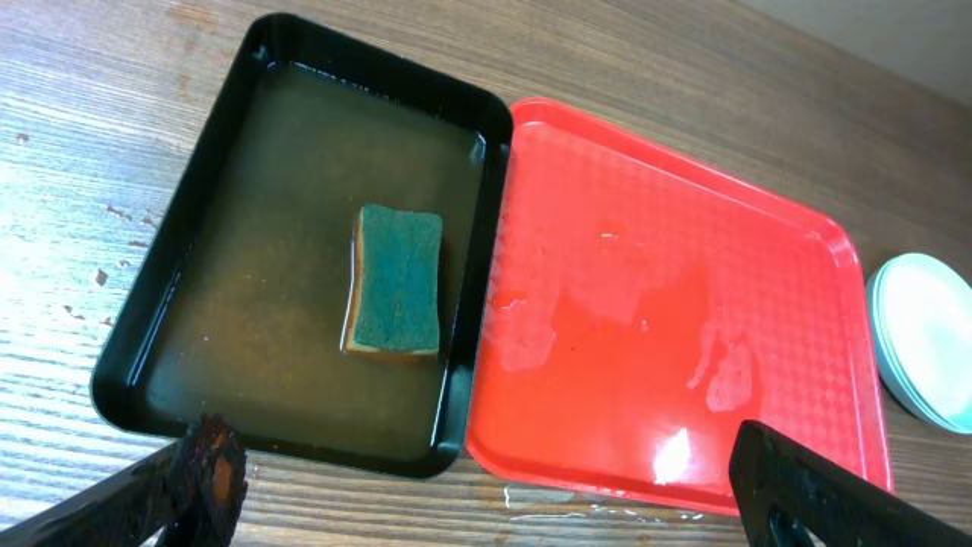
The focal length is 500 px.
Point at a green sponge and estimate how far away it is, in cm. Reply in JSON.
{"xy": [392, 303], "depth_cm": 29.9}
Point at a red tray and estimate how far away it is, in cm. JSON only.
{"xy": [676, 327], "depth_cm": 40.8}
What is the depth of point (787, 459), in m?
0.08
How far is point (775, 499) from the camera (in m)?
0.08
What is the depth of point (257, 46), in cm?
32.9
